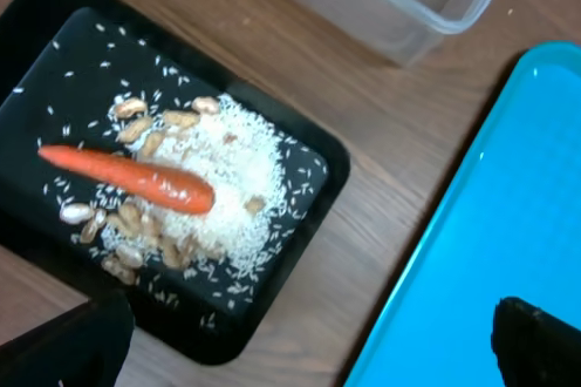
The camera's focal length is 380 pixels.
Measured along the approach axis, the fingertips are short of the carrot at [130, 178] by 18.2 centimeters.
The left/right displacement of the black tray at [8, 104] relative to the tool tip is 24.0 centimeters left.
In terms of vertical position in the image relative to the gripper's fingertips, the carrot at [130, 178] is further up.
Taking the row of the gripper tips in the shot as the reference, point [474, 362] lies below it.
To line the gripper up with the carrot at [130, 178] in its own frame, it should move 13.7 centimeters left and 5.3 centimeters down.
